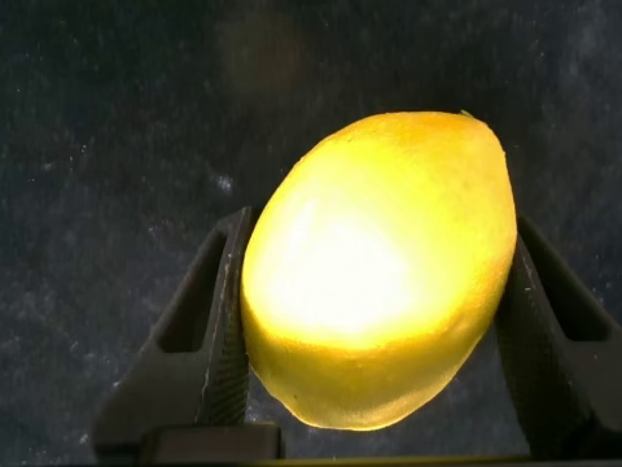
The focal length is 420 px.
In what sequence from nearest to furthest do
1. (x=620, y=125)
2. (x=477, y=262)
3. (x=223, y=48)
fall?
(x=477, y=262), (x=223, y=48), (x=620, y=125)

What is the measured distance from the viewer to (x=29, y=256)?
125mm

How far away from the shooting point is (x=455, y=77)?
13.2 cm

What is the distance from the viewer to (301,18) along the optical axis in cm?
12.1

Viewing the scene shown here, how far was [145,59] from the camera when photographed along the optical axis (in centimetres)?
11.7

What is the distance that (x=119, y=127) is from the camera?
0.396 ft

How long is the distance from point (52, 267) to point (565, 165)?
0.570ft

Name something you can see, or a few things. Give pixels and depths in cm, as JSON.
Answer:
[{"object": "yellow plastic lemon", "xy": [375, 265], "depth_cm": 8.2}]

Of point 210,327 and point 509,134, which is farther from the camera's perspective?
point 509,134

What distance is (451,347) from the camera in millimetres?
85

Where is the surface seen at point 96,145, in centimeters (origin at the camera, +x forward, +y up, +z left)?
(12.1, 2.5, 6.1)

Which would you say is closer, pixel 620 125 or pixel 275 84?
pixel 275 84

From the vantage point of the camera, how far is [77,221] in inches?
4.93

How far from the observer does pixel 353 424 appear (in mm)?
95

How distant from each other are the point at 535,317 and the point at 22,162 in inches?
5.37

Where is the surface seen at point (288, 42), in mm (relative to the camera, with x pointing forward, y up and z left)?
(122, 56, 6)

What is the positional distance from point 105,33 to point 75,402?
0.114 meters
